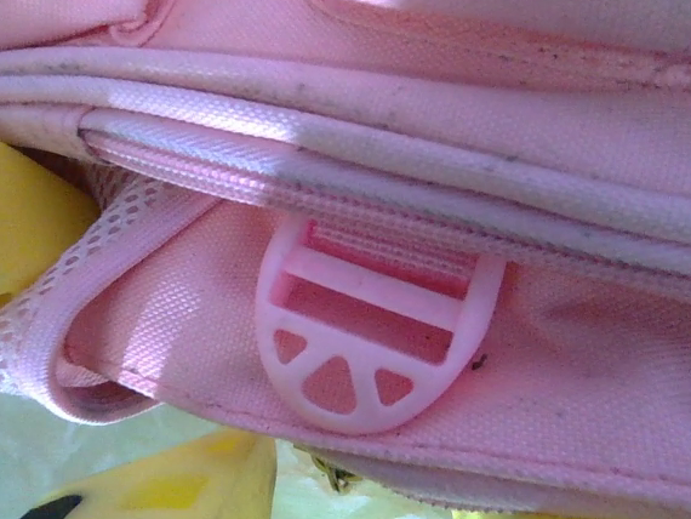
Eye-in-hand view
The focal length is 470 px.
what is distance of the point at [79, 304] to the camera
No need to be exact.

3 inches

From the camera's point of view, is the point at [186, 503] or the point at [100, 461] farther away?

the point at [100, 461]

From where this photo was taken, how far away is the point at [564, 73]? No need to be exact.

2 inches

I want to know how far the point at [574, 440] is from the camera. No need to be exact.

2 inches

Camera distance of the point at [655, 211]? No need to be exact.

2 inches

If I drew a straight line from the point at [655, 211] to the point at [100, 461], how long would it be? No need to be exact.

7 inches

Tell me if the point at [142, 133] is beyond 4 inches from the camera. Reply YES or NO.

NO

